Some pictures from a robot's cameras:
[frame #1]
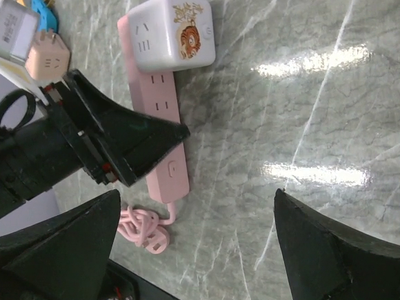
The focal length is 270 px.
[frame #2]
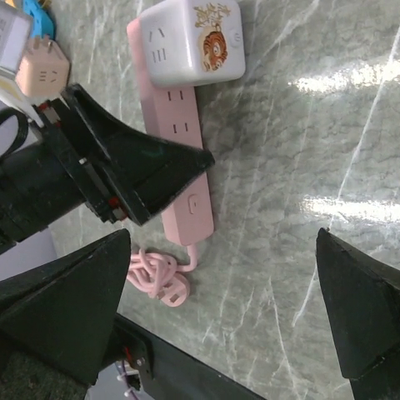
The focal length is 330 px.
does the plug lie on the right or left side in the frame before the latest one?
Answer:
left
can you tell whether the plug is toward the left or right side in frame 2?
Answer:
left
